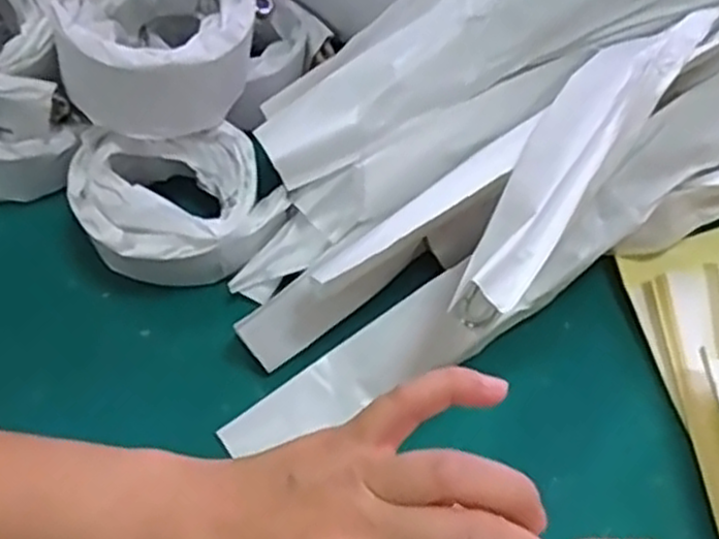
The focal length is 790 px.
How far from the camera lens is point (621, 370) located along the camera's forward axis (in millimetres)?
424

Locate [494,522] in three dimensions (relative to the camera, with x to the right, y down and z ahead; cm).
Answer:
(4.1, 7.7, 23.8)

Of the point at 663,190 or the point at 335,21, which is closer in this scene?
the point at 663,190

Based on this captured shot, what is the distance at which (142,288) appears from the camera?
444mm

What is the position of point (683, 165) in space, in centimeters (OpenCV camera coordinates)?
(17.1, -5.5, 41.8)

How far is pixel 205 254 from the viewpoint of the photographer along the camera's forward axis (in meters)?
0.409

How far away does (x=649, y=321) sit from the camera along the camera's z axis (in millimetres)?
432

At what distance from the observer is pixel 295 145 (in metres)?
0.396

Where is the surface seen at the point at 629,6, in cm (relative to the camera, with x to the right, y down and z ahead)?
(14.1, -13.7, 41.4)

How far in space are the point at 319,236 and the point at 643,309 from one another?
0.183 metres

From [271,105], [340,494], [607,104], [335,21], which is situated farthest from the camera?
[335,21]

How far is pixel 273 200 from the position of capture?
42.5 cm

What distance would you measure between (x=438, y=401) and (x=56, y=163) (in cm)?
27.1

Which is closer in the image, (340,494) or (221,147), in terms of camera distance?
(340,494)

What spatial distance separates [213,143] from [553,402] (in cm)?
23.0

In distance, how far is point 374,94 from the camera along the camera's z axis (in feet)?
1.287

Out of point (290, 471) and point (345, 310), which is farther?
point (345, 310)

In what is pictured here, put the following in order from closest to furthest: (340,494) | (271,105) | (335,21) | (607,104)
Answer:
(340,494), (607,104), (271,105), (335,21)

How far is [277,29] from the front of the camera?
0.475m

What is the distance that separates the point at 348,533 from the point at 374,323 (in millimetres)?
171

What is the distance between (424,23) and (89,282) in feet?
0.755

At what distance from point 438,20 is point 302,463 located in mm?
238

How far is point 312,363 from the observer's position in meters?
0.405
